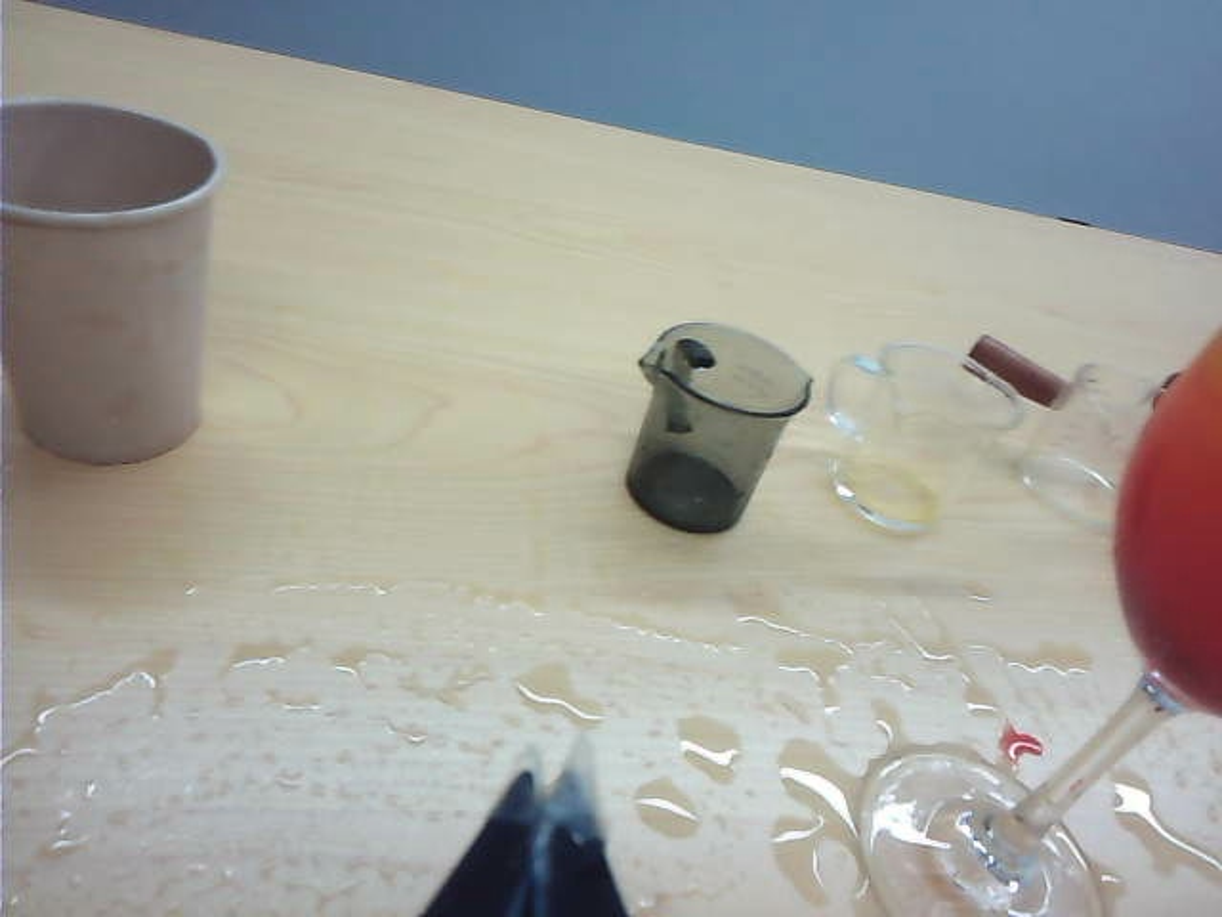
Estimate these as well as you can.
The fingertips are 128 mm off the tabletop.
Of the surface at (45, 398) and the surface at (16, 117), the surface at (45, 398) is lower.
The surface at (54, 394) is 29 mm above the tabletop.
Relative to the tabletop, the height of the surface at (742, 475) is 31 mm.
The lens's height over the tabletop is 217 mm.
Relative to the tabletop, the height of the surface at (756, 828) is 0 mm.
